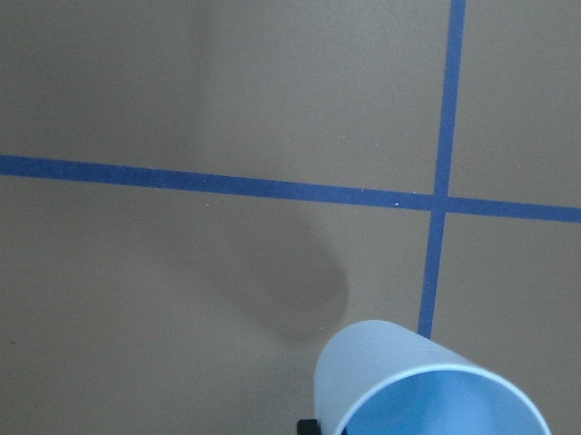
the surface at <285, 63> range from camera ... 23.3 cm.
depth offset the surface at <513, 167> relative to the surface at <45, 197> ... 5.7 cm.
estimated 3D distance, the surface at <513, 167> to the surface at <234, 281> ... 19.0 cm.
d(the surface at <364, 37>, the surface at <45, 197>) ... 19.3 cm.
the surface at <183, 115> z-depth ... 22.4 cm.
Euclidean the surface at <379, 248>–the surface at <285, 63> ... 12.1 cm.
